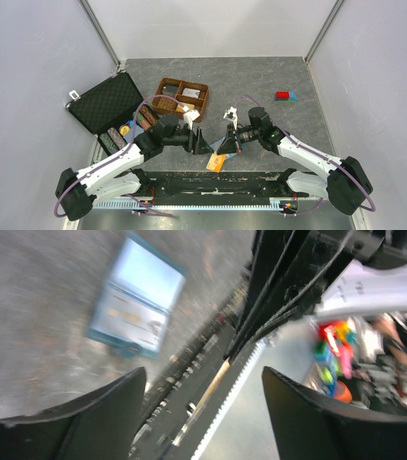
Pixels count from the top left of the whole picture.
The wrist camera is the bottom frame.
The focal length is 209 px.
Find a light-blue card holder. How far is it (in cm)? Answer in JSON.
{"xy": [148, 273], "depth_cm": 30.1}
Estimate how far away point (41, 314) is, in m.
0.23
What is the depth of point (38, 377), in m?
0.23
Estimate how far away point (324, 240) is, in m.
0.12
